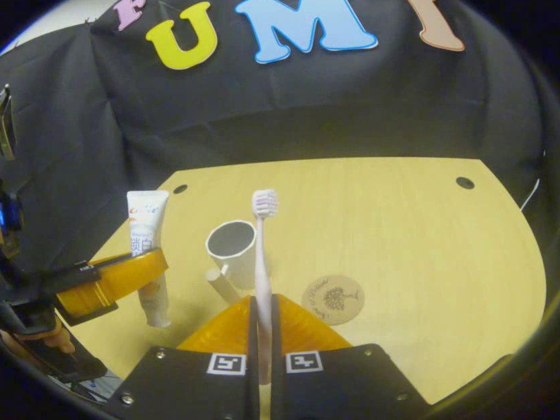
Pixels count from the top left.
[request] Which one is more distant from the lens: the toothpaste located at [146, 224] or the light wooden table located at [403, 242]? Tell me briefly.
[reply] It would be the light wooden table.
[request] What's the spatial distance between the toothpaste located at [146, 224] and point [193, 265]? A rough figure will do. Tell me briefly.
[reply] Straight line: 231 millimeters.
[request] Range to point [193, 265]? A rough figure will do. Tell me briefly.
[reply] Estimated at 394 millimeters.
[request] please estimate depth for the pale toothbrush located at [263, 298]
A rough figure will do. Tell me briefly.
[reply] The pale toothbrush located at [263, 298] sits about 136 millimeters away.
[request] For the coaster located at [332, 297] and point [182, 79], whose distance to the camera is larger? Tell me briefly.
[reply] I'd go with point [182, 79].
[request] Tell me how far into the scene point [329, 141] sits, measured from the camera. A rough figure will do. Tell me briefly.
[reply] 620 millimeters, roughly.
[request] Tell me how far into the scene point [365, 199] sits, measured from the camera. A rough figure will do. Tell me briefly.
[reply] I'd estimate 469 millimeters.
